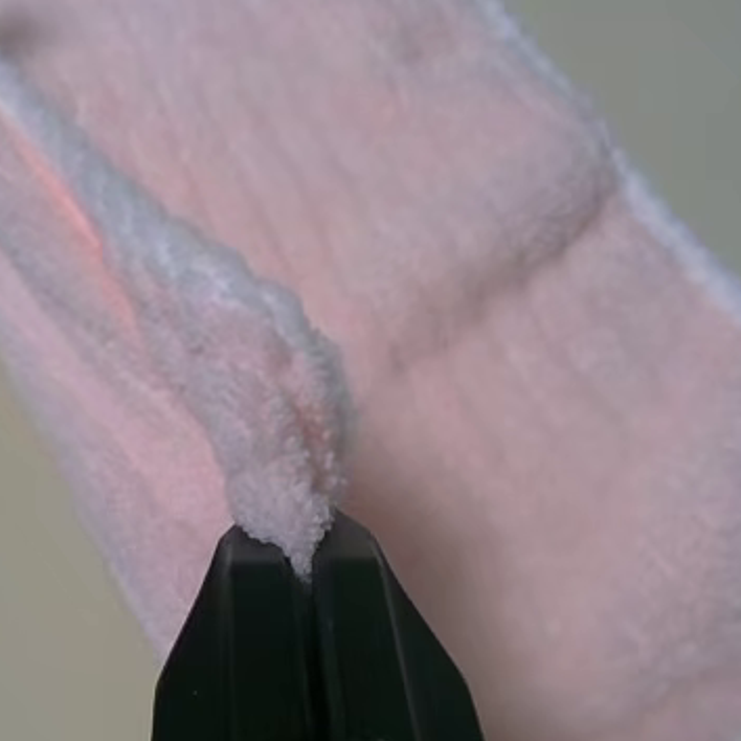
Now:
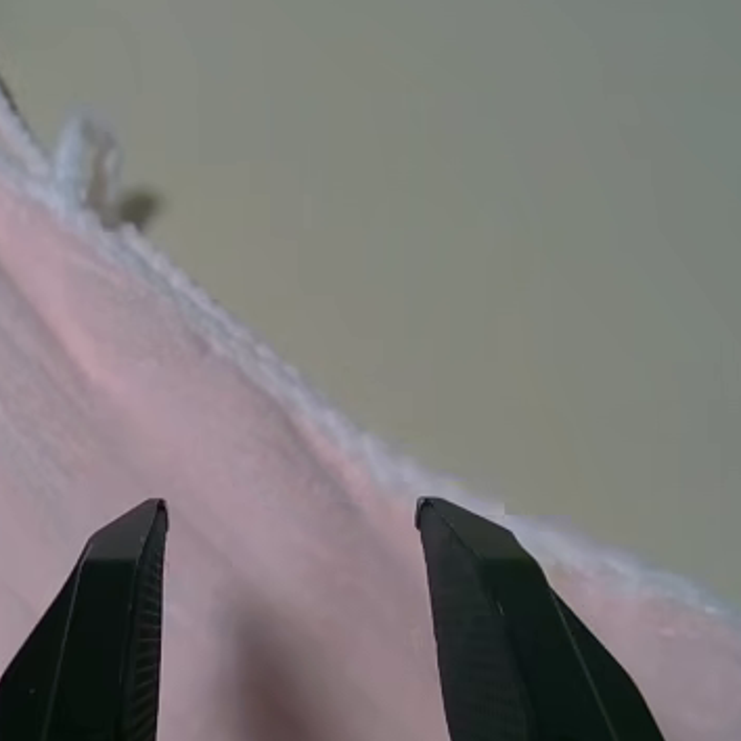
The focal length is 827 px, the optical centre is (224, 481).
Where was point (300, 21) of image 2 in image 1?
out of view
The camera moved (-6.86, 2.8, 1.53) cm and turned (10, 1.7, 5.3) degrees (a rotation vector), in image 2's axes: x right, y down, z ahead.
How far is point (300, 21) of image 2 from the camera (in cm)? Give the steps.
In image 1: out of view, so can't triangulate
Depth: about 29.6 cm
